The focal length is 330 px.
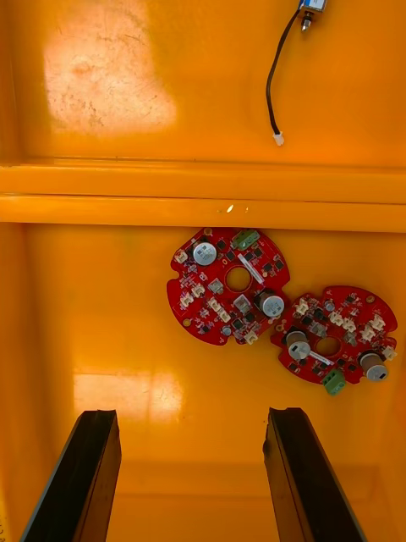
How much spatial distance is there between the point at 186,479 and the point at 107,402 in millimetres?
108

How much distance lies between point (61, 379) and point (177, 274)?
0.135m

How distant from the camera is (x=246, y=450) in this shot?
29.7 centimetres

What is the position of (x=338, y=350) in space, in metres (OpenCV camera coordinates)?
(0.114, 0.069, 0.262)

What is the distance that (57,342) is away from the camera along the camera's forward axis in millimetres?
267

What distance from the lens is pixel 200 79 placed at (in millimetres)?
217

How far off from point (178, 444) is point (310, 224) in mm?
230

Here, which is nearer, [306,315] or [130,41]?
[130,41]

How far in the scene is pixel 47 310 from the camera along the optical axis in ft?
0.852

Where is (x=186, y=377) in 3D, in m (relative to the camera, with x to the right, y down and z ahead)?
(-0.007, 0.095, 0.276)

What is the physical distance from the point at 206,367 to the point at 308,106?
208 mm

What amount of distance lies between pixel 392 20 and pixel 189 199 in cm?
17.8

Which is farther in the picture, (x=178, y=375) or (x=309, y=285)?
(x=178, y=375)

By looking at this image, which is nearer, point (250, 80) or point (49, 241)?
point (250, 80)

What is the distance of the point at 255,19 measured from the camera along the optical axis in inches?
8.17

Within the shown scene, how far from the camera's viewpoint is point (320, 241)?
9.67 inches

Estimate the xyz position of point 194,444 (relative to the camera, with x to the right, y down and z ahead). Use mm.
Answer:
(0, 162, 295)

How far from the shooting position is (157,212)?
17.8 centimetres

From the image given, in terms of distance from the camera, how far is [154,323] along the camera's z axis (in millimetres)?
263

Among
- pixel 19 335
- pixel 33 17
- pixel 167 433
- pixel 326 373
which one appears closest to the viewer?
pixel 33 17

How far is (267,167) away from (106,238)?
126 millimetres

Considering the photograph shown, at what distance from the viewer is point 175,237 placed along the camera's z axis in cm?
24.4

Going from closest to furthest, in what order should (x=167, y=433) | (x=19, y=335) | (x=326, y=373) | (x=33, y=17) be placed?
1. (x=33, y=17)
2. (x=19, y=335)
3. (x=326, y=373)
4. (x=167, y=433)
